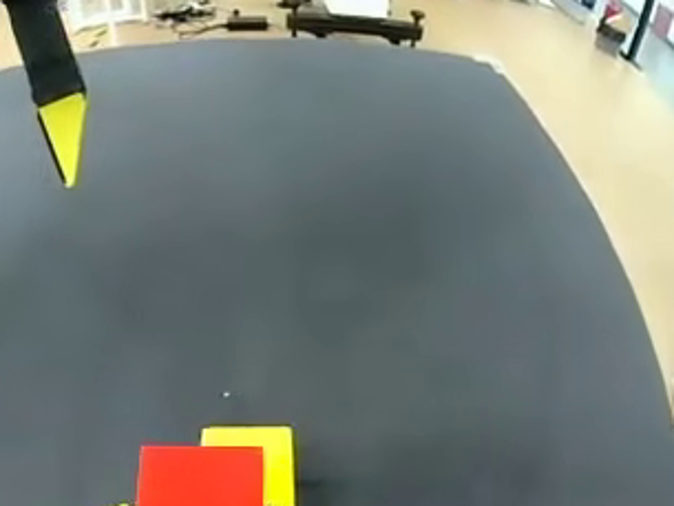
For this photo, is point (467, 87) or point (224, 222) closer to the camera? point (224, 222)
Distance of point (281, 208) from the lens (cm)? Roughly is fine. approx. 34 centimetres
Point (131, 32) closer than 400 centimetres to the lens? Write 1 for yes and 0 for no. 1
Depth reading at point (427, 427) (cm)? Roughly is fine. approx. 25 centimetres
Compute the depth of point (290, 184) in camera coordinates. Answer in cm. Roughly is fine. approx. 35 centimetres
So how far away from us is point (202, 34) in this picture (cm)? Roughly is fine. approx. 223 centimetres
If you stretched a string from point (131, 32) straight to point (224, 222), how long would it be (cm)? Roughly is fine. approx. 250 centimetres
